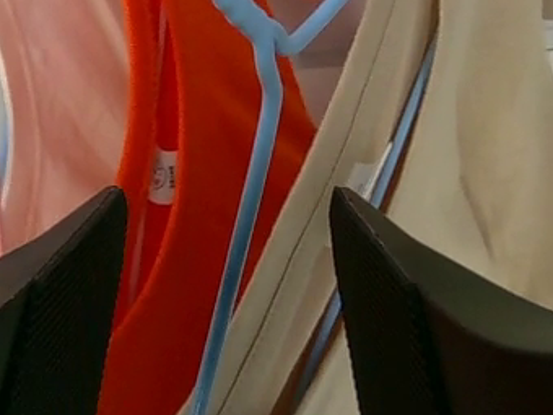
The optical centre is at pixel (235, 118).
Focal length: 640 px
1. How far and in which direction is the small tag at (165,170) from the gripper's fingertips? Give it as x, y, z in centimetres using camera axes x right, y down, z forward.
(-2.7, 0.4, 10.7)
